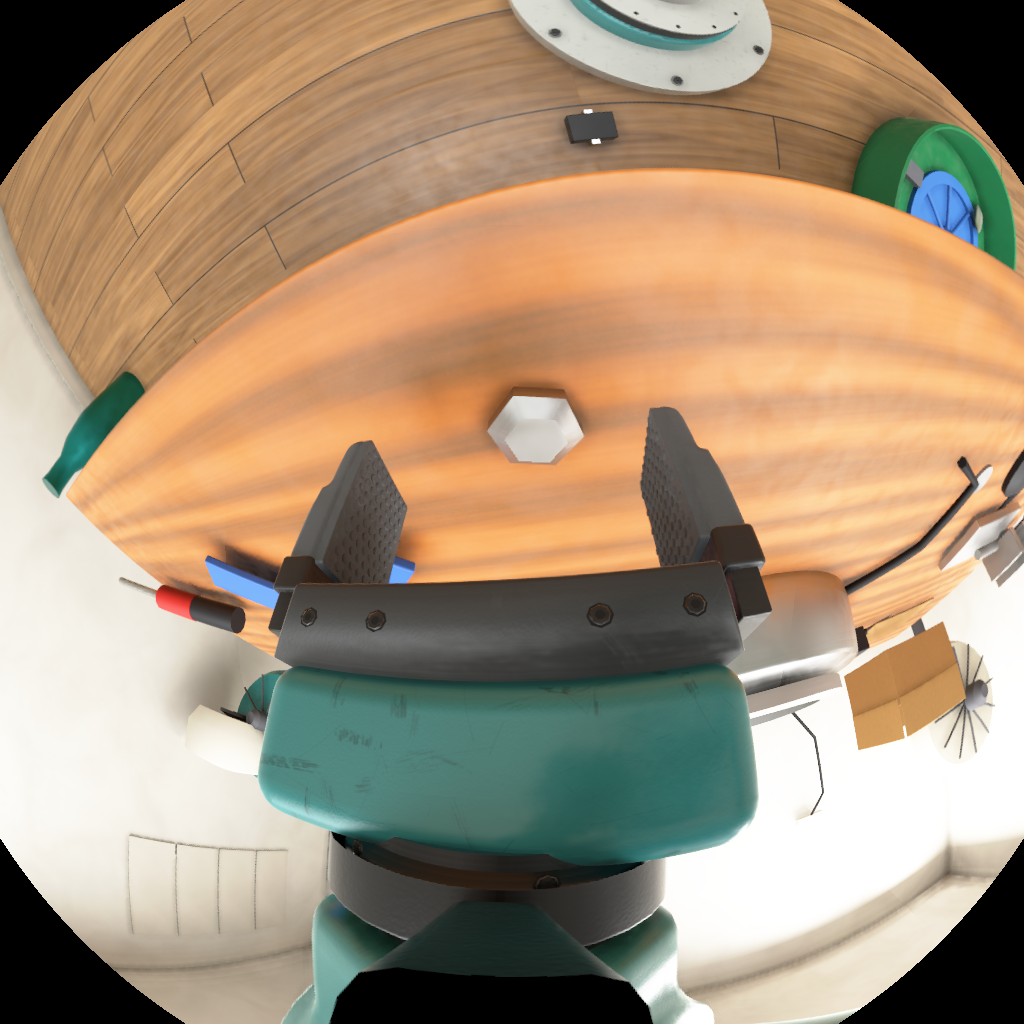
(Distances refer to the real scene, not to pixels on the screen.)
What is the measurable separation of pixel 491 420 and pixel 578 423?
0.128ft

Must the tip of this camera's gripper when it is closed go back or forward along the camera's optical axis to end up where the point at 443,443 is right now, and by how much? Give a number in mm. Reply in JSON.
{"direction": "forward", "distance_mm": 47}

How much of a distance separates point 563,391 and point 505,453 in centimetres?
4.0

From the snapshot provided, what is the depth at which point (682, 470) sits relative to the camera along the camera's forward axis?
90 millimetres

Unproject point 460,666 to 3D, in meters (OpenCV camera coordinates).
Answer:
(-0.009, 0.027, 0.059)

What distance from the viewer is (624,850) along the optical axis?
0.035m

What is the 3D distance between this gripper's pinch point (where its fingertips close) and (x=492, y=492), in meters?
0.075

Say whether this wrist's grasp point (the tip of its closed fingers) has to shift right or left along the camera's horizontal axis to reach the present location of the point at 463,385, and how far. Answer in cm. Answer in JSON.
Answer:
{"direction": "left", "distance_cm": 2.1}

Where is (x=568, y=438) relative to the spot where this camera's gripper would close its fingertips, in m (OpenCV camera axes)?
(0.025, -0.014, 0.027)

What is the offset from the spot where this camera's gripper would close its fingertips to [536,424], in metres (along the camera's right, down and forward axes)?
(0.010, -0.019, 0.020)

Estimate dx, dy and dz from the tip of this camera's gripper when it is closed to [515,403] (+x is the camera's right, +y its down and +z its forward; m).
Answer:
(0.001, -0.027, 0.017)

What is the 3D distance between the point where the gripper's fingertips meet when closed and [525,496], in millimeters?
76

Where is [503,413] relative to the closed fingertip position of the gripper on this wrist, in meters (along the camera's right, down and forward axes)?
(-0.004, -0.024, 0.023)

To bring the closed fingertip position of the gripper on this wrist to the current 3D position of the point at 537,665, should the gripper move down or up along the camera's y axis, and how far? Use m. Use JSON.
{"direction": "down", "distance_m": 0.044}

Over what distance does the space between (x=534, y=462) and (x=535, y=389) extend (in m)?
0.035

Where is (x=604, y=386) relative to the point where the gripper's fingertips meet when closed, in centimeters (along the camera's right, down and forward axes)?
(4.0, -3.7, 2.0)

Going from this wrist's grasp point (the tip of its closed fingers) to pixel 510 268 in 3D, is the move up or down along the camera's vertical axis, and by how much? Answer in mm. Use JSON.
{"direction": "up", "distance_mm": 70}

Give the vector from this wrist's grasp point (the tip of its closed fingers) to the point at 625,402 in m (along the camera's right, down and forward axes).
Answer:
(0.051, -0.032, 0.025)

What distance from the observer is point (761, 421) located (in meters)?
0.155

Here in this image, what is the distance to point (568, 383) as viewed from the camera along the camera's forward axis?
15.0 centimetres
